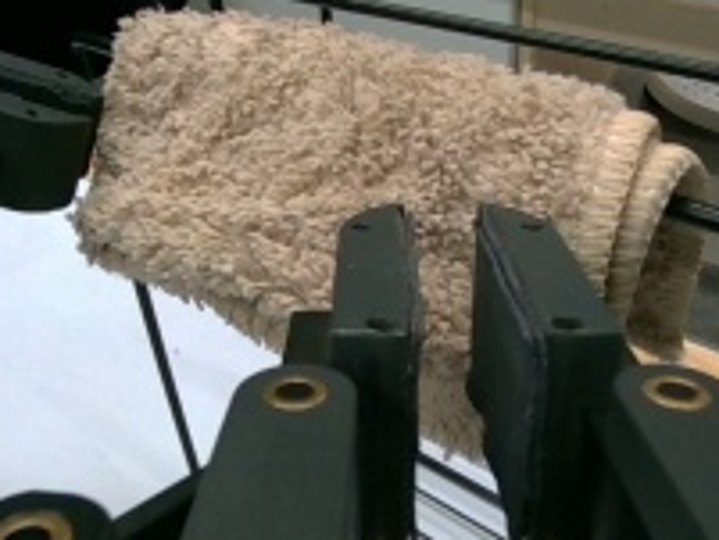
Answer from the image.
Q: Need to know if the spot at pixel [359, 51] is further from the camera than the spot at pixel [8, 248]. Yes or no?
A: No.
Q: Need to know if the spot at pixel [105, 91] is further from the camera than the spot at pixel [617, 205]. Yes or no?
A: Yes.
Q: Need to know if the spot at pixel [538, 244] is further from the camera than the spot at pixel [130, 180]. Yes or no?
A: No.
Q: I'd like the distance from the camera to the spot at pixel [363, 373]. Answer in a sentence.
A: The camera is 7.5 cm from the spot at pixel [363, 373].
